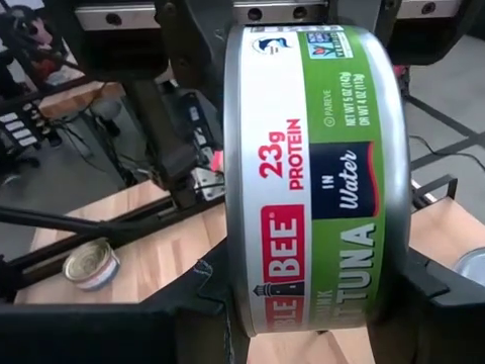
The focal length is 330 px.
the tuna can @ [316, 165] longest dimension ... 6.5 cm
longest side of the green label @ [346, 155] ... 6.5 cm
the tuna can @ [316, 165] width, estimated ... 3.3 cm
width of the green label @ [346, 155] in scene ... 1.3 cm
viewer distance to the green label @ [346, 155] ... 5.8 cm
